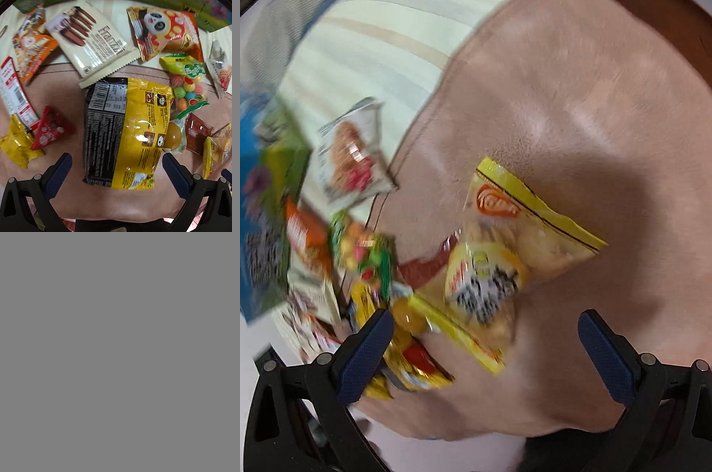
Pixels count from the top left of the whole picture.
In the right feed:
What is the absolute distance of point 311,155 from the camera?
20.3cm

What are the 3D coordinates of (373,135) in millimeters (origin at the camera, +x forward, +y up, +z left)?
(164, 87, 89)

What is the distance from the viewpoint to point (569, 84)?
0.342ft

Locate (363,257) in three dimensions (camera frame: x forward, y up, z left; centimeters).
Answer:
(20.0, -2.0, 11.0)

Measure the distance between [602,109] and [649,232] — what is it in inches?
3.24

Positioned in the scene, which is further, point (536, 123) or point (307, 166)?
point (307, 166)

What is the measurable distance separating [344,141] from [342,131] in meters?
0.01

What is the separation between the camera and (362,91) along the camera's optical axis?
0.16 metres

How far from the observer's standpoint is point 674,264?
0.11 m

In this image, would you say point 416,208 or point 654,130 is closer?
point 654,130

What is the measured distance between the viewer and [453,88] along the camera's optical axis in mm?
136

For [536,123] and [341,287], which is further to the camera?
[341,287]

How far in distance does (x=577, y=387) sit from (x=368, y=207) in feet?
0.87

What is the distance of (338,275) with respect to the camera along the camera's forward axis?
258mm

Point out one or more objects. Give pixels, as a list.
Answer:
- yellow chips bag (509,254)
- blue carton (244,218)

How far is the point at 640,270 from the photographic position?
0.393 ft

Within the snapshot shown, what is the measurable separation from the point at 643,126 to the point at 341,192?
249 millimetres

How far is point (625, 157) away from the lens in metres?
0.11
